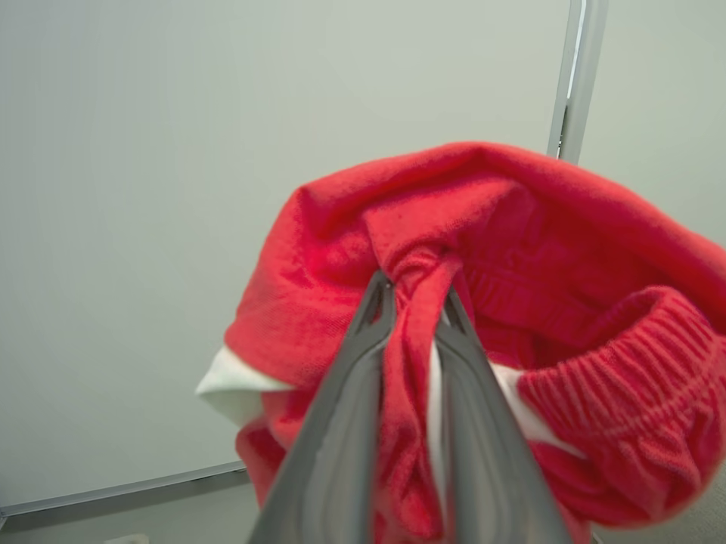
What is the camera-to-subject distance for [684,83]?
27.93 inches

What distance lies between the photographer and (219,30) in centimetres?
44.9

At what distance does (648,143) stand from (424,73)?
567 millimetres

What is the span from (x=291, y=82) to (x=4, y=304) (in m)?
0.47

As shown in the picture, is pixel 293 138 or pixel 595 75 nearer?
pixel 293 138

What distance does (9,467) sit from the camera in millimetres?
573

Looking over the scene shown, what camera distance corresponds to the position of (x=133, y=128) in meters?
0.47

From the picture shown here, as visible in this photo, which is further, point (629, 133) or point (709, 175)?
point (709, 175)

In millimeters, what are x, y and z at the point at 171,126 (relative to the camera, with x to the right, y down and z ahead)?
(-240, -184, 478)

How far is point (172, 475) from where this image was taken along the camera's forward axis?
0.66m

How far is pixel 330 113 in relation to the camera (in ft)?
1.74

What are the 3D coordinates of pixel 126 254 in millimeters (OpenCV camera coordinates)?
(-315, -24, 521)

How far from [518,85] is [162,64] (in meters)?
0.54

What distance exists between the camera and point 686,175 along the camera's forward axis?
80.9 centimetres

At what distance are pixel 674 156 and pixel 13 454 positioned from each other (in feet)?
4.49

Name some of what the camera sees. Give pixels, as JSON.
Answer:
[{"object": "shorts", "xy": [558, 250]}]

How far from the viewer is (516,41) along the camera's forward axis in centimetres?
57.6

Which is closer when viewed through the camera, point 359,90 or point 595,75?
point 359,90
